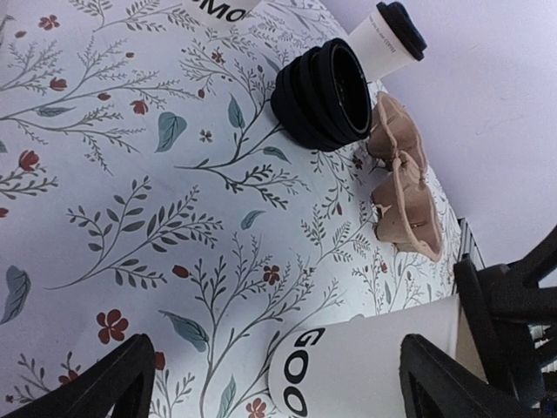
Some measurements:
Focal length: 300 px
Test item: indicate whether the black lid located at (395, 15) is located left or right of the gripper.
right
hmm, the cup located at (387, 43)... left of my hand or right?
right
How far in front of the tool tip does the black lid located at (395, 15) sit along the gripper's pointing direction, ignoring sideways offset (centimetres)? Round it. Just the number.
28
In gripper-forward terms, how far away is the cup located at (387, 43) from the tips (centimetres)? Round it. Just the number.
28
